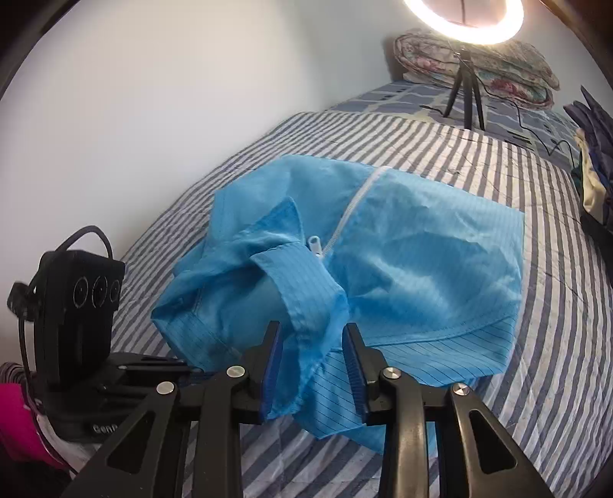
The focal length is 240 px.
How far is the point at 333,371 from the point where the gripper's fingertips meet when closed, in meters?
0.04

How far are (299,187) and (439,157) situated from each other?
24.3 centimetres

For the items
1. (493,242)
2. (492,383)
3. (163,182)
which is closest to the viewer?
(492,383)

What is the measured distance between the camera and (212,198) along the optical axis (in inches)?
15.13

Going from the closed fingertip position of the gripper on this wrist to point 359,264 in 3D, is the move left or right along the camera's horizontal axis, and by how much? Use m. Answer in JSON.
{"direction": "right", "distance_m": 0.039}

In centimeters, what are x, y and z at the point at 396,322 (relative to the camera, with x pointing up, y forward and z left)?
(-4.2, 15.6, -6.2)

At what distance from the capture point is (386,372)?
75 mm

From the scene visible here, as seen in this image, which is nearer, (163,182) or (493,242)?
(493,242)

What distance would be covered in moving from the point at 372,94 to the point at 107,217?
87.6 centimetres

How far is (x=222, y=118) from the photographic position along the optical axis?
0.45 m

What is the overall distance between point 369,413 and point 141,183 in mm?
529

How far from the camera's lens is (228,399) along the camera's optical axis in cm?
6.2

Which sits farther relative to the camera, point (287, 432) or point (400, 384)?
point (287, 432)

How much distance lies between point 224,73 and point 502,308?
0.63 m

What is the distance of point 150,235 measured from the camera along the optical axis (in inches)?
15.09

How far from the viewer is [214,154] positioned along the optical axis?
1.571 feet

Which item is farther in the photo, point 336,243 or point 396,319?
point 336,243

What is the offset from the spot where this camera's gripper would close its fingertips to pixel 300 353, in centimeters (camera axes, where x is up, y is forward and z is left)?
(-1.9, 0.7, 0.6)

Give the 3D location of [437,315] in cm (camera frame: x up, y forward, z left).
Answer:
(-3.7, 14.6, -9.2)

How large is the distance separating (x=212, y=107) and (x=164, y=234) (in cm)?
30.5

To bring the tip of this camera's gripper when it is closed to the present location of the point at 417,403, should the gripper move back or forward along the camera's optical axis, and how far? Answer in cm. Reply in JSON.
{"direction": "back", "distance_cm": 7.0}

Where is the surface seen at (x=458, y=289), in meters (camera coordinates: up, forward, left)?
(-0.019, 0.149, -0.111)

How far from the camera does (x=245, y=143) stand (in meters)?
0.52

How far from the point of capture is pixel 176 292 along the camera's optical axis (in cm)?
19.3

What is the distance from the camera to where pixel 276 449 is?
0.14m

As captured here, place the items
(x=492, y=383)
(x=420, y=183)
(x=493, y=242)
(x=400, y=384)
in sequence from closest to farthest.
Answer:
(x=400, y=384), (x=492, y=383), (x=493, y=242), (x=420, y=183)

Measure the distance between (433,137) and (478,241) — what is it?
311mm
